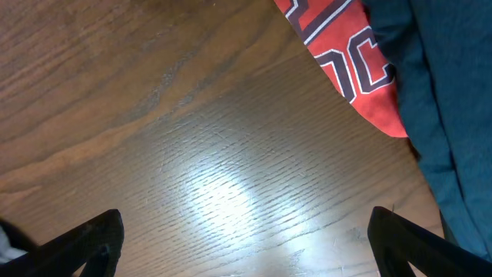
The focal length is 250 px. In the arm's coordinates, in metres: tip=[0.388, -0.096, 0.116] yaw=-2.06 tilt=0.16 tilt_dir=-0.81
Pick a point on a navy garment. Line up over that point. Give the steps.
Navy garment: pixel (433, 34)
Going straight down, the gripper lands at: (237, 137)
Error right in the image: about 0.123 m
Error up in the image: about 0.080 m
Image right, in the arm's axes = (cos(yaw), sin(yaw)) = (cos(-2.06), sin(-2.06)) = (-0.470, -0.883)
Image up, in the arm's axes = (-sin(yaw), cos(yaw)) = (0.883, -0.470)
Move = error right * image right + error up * image up = 0.123 * (-0.470, -0.883) + 0.080 * (0.883, -0.470) = (0.013, -0.146) m
New position = tip + move = (0.388, -0.096) + (0.013, -0.146) = (0.401, -0.242) m
Distance to move = sqrt(0.013^2 + (-0.146)^2) = 0.147 m
Lined up already (within 0.02 m)? 0.147 >= 0.02, so no
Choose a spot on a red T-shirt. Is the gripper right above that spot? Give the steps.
Red T-shirt: pixel (328, 21)
Going straight down, the gripper lands at: (237, 137)
Error right in the image: about 0.066 m
Error up in the image: about 0.091 m
Image right, in the arm's axes = (cos(yaw), sin(yaw)) = (cos(-2.06), sin(-2.06)) = (-0.470, -0.883)
Image up, in the arm's axes = (-sin(yaw), cos(yaw)) = (0.883, -0.470)
Move = error right * image right + error up * image up = 0.066 * (-0.470, -0.883) + 0.091 * (0.883, -0.470) = (0.049, -0.101) m
New position = tip + move = (0.388, -0.096) + (0.049, -0.101) = (0.437, -0.197) m
Distance to move = sqrt(0.049^2 + (-0.101)^2) = 0.112 m
Lined up (within 0.02 m)? 0.112 >= 0.02, so no
